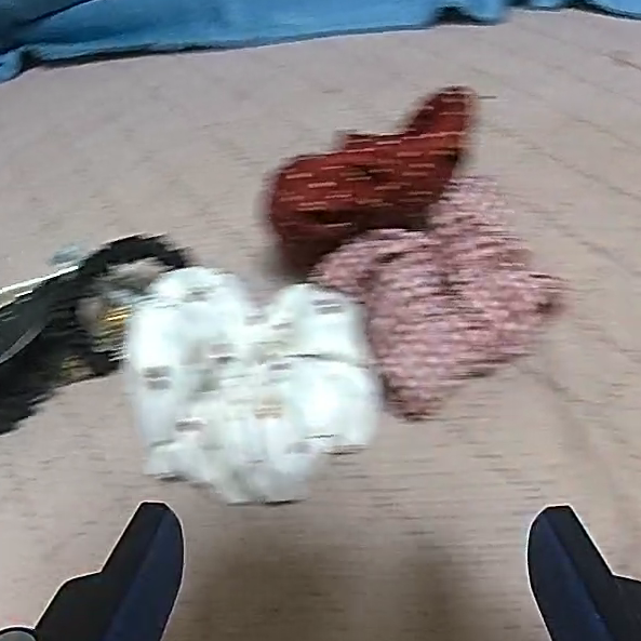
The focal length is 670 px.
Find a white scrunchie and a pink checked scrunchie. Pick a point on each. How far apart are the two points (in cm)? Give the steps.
White scrunchie: pixel (242, 397), depth ≈ 20.1 cm
Pink checked scrunchie: pixel (452, 299), depth ≈ 21.5 cm
Gap in the image plane ≈ 7.3 cm
Depth gap = 21.5 - 20.1 = 1.4 cm
Total distance = sqrt(gap in the image plane^2 + depth gap^2) = sqrt(7.3^2 + 1.4^2) = 7.4 cm
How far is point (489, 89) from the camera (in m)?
0.34
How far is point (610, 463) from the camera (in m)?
0.19
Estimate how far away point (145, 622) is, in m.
0.09
